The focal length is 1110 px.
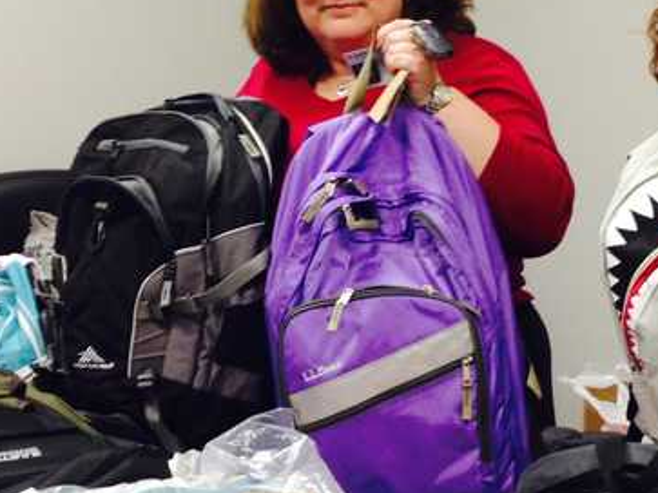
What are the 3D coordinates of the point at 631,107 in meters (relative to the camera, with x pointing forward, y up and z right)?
(2.42, 0.31, 0.67)

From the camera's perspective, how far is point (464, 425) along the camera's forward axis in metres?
1.24

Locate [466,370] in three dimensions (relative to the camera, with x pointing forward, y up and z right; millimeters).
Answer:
(1249, -140, 155)

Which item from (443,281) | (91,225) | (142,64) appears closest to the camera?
(443,281)

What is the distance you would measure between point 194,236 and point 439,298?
0.38 metres

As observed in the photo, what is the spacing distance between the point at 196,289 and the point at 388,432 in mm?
359

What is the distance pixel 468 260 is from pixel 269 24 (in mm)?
580

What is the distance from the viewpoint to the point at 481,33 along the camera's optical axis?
273 centimetres

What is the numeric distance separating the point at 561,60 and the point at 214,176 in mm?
1307

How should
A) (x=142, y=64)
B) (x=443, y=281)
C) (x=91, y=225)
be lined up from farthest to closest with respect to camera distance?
(x=142, y=64)
(x=91, y=225)
(x=443, y=281)

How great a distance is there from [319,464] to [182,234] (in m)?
0.46

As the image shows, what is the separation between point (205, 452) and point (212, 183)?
16.8 inches

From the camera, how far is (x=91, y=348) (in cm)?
154

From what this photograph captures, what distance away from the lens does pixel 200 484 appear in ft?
3.64

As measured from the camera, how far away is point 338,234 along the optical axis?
4.37 feet

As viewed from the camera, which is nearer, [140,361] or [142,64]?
[140,361]

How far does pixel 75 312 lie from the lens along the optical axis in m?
1.54

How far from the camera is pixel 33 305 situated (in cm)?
186

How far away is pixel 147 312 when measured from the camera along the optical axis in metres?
1.48

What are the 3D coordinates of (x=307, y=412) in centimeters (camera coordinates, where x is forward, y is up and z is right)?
(130, -19, -2)

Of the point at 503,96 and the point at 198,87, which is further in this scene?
the point at 198,87

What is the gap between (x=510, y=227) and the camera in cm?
143

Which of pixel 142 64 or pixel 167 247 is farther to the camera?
pixel 142 64
